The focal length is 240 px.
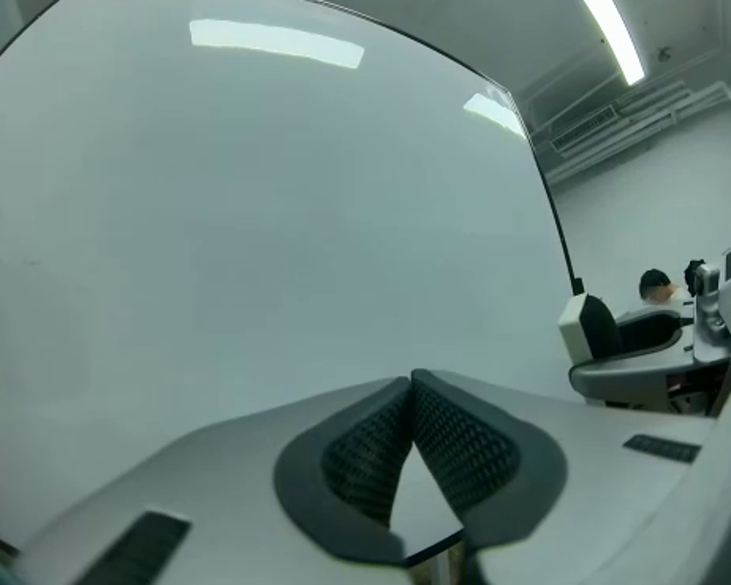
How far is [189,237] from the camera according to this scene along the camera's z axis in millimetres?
181

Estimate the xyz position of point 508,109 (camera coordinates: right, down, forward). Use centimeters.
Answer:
(35.8, -47.2, 43.3)

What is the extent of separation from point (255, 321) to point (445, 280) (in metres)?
0.199

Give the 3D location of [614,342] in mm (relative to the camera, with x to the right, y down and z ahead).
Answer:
(197, 50, 131)

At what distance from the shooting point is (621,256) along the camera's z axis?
196.6cm

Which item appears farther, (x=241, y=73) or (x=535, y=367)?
(x=535, y=367)

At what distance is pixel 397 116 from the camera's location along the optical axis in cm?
28.3

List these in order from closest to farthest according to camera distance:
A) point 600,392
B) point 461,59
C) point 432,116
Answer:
1. point 600,392
2. point 432,116
3. point 461,59

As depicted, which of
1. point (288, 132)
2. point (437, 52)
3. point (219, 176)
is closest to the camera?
point (219, 176)

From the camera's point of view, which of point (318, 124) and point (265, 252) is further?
point (318, 124)

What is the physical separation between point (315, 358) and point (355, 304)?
0.192 feet

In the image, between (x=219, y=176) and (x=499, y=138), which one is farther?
(x=499, y=138)

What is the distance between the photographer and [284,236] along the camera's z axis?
0.210m

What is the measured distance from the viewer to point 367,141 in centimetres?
25.7

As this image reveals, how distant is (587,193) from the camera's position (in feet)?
7.469

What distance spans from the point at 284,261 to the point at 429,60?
515 millimetres

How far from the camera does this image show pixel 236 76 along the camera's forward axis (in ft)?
0.677

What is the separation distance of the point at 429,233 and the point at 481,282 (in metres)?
0.097

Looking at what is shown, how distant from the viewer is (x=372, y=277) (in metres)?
0.234

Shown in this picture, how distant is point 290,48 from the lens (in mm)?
236

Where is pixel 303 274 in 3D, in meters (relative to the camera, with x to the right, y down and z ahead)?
(-0.055, -0.015, 0.211)

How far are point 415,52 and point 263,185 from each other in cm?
45.2

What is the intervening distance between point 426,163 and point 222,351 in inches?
12.32
